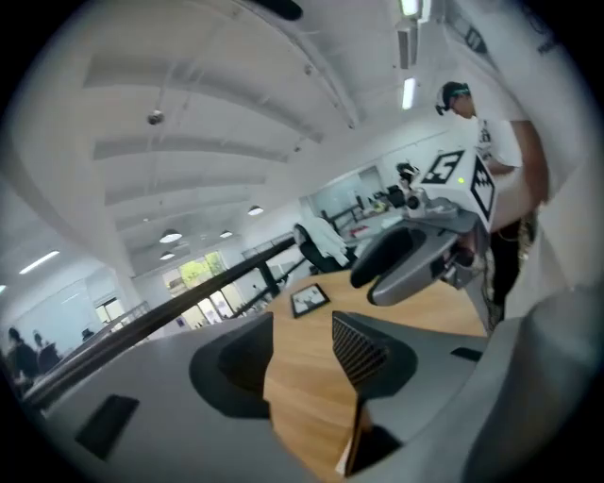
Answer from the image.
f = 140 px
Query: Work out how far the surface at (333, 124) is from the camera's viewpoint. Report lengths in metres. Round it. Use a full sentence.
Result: The z-distance from the camera to the surface at (333, 124) is 3.6 meters.
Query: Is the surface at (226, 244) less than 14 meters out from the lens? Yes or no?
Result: Yes
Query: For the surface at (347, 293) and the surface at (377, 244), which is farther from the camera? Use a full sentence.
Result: As for the surface at (347, 293) and the surface at (377, 244), the farther away is the surface at (347, 293).
